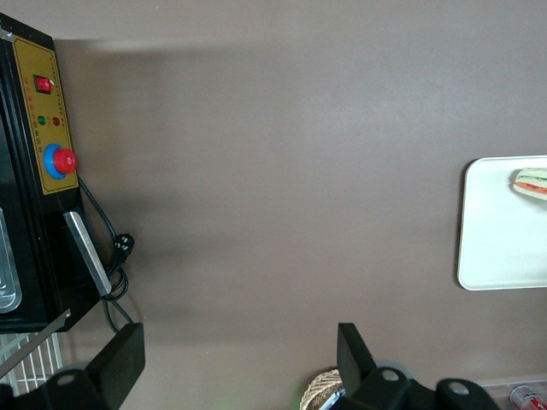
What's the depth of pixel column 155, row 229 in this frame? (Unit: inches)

23.6 inches

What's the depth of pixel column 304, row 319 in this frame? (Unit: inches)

25.5 inches

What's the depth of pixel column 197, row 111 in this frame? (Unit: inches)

22.0 inches

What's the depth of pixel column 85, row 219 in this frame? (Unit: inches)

22.9 inches

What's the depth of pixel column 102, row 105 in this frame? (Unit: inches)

21.7 inches

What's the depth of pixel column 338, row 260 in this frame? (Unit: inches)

24.4 inches

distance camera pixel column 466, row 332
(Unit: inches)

26.0 inches

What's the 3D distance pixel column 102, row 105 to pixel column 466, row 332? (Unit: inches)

31.5 inches

